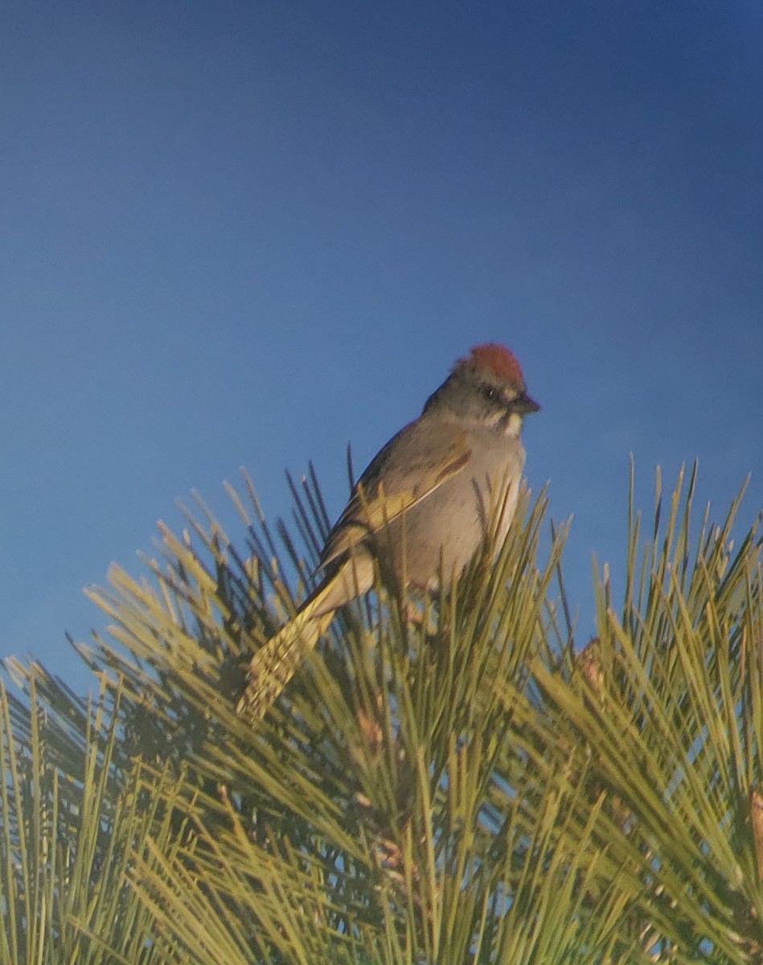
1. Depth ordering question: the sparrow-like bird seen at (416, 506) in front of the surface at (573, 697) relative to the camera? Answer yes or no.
No
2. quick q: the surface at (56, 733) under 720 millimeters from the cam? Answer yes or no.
Yes
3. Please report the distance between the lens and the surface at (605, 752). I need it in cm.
Estimated at 36.9 centimeters.
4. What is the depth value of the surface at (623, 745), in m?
The surface at (623, 745) sits about 0.368 meters away.
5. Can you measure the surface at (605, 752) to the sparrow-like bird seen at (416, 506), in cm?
About 19.2 centimeters apart.
